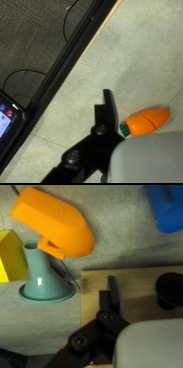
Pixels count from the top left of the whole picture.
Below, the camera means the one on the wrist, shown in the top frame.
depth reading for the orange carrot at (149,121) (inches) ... 11
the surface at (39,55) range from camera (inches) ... 40
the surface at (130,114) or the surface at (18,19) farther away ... surface at (18,19)
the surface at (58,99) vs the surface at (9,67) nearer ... surface at (58,99)
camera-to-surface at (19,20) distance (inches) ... 37
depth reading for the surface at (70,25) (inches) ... 39
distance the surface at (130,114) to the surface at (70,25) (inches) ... 32
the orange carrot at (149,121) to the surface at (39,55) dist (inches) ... 34
